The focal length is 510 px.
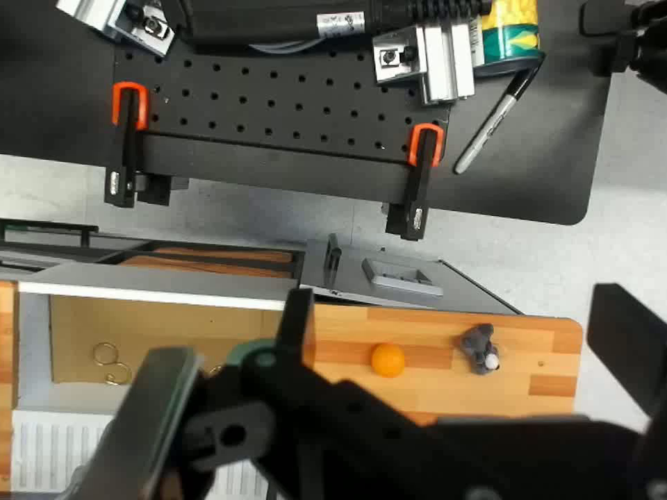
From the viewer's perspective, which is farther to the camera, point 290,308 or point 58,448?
point 58,448

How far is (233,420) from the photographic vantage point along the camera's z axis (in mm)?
112

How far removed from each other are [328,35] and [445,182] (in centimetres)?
16.9

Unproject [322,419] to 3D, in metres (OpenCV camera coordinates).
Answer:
(-0.002, 0.029, 0.087)

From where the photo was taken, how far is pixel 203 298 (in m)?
0.659

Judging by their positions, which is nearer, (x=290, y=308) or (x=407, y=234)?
(x=290, y=308)

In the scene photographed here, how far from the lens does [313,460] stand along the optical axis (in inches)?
3.77

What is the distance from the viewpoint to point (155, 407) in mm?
98

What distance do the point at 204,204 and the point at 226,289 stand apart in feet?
1.663

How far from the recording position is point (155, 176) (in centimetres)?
51.5

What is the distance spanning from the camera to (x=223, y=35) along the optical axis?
0.441 m

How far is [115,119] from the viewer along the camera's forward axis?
0.464 m

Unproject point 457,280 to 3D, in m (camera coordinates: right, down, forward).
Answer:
(0.220, 0.055, 0.890)

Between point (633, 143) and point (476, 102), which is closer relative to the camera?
point (476, 102)

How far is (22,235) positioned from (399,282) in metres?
0.743

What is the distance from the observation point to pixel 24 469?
0.679 meters

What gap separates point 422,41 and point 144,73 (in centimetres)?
24.7

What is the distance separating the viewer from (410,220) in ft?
1.459

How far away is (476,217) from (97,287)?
80.5 centimetres

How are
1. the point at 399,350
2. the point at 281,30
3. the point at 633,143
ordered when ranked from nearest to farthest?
the point at 281,30
the point at 399,350
the point at 633,143

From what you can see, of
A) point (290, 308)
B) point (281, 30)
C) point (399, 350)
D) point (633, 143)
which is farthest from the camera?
point (633, 143)

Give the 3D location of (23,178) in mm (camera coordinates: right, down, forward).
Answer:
(-676, -157, 1173)

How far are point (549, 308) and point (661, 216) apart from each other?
1.100 feet
